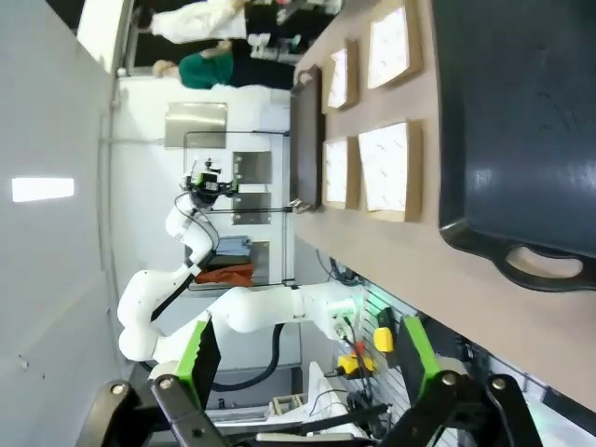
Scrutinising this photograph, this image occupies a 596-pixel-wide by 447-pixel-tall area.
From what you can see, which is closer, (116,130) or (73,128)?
(73,128)

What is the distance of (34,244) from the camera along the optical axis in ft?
6.607

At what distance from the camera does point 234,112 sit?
4.143m

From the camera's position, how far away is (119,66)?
11.784 ft

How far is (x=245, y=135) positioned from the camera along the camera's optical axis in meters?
4.237

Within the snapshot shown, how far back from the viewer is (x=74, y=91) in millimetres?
2581

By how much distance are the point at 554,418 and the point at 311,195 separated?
753mm

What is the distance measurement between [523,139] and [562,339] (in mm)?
188

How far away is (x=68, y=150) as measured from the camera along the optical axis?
102.95 inches

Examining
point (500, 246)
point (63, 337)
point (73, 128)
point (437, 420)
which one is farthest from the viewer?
point (73, 128)

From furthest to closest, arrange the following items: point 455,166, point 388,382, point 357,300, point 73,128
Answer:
point 73,128, point 357,300, point 388,382, point 455,166

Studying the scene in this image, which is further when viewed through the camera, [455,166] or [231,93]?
[231,93]

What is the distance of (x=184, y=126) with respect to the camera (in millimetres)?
4014

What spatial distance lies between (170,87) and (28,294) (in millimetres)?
3108

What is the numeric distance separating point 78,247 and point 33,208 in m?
0.957

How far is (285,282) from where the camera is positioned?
4595 millimetres

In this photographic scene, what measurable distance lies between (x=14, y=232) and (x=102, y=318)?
2010mm

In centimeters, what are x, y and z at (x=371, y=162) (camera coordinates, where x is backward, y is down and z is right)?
(-53.5, -11.2, 11.7)

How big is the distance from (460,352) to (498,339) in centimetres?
23.7

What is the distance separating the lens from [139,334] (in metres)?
0.869

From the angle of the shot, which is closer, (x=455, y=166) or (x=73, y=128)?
(x=455, y=166)

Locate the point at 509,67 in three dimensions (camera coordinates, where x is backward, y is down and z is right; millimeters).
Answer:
(-261, -162, 209)

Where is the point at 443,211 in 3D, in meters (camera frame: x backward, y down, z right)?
(-0.362, -0.022, 0.165)
